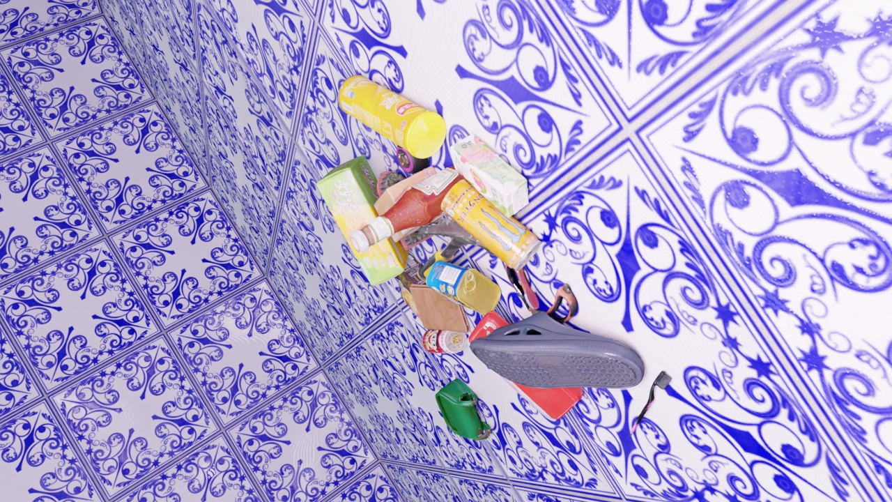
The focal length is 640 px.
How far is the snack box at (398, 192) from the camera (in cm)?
107.7
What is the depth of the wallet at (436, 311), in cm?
125.5
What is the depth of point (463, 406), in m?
1.426
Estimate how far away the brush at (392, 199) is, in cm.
117.3
